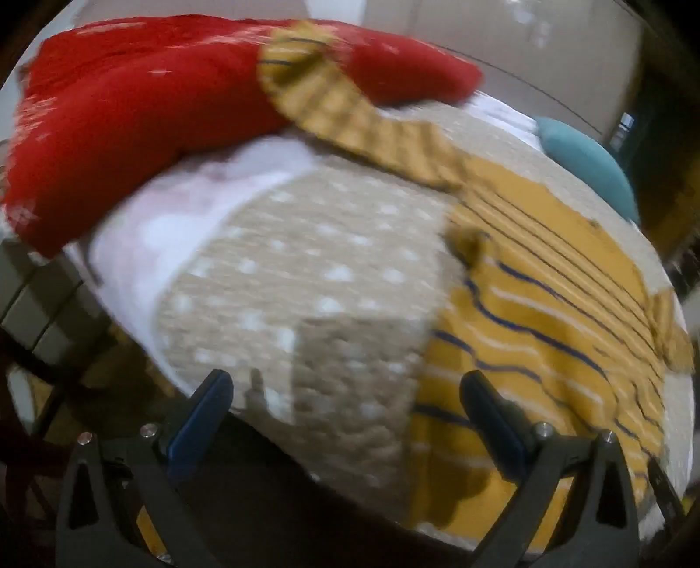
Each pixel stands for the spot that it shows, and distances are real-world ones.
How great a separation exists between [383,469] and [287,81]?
357 millimetres

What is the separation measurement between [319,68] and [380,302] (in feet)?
1.002

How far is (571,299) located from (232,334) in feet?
0.981

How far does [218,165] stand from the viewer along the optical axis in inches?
10.03

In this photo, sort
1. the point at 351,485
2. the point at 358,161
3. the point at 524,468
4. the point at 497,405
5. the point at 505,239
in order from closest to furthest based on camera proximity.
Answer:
the point at 524,468 → the point at 497,405 → the point at 351,485 → the point at 505,239 → the point at 358,161

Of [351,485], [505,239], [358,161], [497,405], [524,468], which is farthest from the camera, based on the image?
[358,161]

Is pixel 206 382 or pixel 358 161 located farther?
pixel 358 161

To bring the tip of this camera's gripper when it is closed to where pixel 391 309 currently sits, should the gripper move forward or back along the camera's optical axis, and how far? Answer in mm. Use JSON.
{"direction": "forward", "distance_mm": 34}

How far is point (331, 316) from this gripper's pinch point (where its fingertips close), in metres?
0.034

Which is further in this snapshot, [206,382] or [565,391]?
[565,391]

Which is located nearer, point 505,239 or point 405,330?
point 405,330

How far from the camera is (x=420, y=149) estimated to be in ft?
0.998

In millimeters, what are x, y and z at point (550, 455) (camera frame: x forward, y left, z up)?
(48, -56, -45)

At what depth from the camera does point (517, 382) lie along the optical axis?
0.415 feet

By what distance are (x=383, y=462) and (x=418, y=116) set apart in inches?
20.40

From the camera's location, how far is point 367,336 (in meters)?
0.151

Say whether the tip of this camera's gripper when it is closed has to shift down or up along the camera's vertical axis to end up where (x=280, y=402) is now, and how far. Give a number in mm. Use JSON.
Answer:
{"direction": "down", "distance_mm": 22}

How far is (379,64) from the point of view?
317 mm

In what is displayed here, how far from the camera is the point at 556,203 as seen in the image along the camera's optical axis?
1.051 ft

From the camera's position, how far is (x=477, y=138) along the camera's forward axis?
1.386 ft

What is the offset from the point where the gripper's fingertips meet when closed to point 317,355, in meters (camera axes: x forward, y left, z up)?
(0.011, 0.015, 0.001)

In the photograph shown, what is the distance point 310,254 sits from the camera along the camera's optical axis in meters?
0.184

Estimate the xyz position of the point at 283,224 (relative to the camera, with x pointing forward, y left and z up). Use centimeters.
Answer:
(19.8, 4.9, 5.3)

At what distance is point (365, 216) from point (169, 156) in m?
0.217

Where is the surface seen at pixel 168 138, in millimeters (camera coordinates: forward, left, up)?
(190, 176, 154)

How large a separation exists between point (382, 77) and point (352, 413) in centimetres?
47.9

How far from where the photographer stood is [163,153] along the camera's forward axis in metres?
0.200
